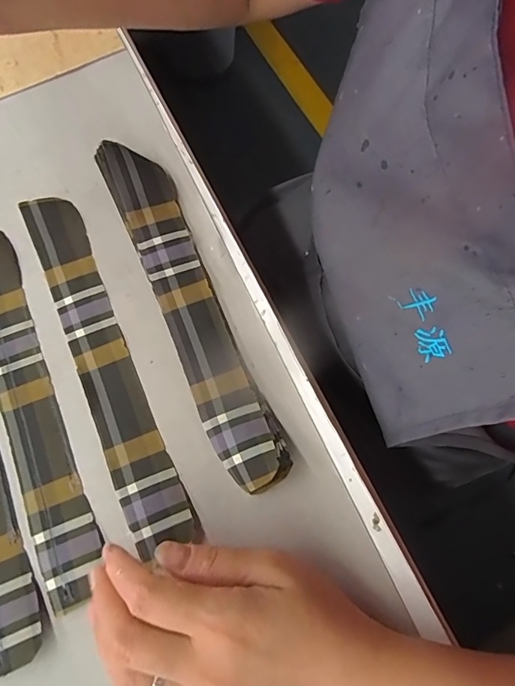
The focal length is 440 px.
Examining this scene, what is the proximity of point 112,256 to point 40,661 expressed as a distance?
0.810ft

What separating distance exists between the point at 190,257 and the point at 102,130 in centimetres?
14.0

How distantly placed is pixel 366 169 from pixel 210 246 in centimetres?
12.3

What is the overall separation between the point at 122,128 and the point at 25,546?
306mm

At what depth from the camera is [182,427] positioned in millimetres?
275

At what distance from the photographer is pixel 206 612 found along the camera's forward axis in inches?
7.34

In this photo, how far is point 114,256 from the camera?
316mm

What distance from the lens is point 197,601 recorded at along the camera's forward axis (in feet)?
0.624

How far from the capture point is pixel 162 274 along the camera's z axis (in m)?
0.304

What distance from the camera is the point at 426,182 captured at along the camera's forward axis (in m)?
0.200

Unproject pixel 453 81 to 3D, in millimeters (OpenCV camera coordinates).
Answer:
(77, -103, 173)

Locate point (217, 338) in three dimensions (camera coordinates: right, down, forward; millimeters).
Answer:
(-26, -3, 290)

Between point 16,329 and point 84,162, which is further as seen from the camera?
point 84,162

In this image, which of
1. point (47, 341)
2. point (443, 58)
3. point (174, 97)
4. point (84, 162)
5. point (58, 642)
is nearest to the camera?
point (443, 58)

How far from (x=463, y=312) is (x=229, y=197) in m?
0.532

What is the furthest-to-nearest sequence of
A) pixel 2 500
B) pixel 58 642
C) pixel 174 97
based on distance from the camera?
pixel 174 97
pixel 2 500
pixel 58 642

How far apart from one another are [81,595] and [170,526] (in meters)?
0.059

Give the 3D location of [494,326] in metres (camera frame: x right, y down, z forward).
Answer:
(0.107, -0.007, 0.198)

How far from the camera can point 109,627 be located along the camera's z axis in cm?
19.2

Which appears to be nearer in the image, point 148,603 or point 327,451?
point 148,603

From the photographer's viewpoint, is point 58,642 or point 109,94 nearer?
point 58,642

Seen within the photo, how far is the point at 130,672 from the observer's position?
0.189 meters

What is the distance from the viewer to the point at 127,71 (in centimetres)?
36.1
